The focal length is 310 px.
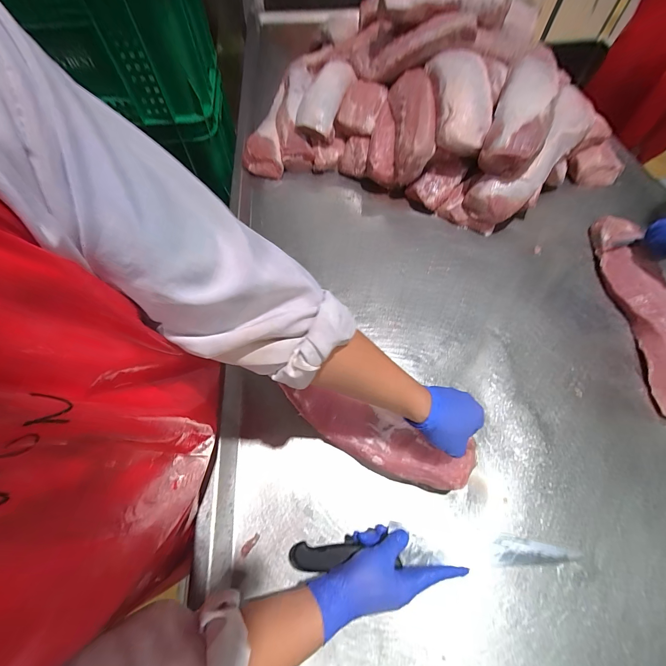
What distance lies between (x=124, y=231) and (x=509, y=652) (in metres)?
0.631

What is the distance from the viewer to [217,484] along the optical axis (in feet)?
1.576

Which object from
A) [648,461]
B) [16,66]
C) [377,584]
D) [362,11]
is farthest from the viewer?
[362,11]

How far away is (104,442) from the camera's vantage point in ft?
0.740

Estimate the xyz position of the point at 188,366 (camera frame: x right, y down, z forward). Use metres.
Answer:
(-0.165, 0.038, 0.357)

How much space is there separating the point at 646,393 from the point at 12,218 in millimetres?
875

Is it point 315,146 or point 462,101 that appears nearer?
point 462,101

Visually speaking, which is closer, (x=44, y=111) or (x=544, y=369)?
(x=44, y=111)

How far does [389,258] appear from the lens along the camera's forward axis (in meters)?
0.759

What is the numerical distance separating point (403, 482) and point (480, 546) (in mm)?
133

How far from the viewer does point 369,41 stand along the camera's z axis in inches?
36.45

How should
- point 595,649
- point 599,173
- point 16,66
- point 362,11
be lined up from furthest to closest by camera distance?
point 362,11
point 599,173
point 595,649
point 16,66

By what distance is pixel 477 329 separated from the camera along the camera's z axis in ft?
2.111

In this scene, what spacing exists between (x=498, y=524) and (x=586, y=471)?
0.180 m

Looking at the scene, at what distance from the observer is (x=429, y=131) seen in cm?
75.2

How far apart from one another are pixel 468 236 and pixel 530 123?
0.249m

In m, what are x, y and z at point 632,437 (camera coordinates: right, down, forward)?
(0.514, 0.178, 0.535)

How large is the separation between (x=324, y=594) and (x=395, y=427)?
225 mm

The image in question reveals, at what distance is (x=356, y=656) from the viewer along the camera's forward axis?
40.5 cm

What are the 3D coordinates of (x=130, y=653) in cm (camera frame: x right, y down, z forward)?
(-16.7, 26.5, 25.8)

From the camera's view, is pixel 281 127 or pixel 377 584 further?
pixel 281 127

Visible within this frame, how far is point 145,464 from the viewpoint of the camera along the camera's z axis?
0.263 metres

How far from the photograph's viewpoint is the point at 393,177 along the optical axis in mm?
820
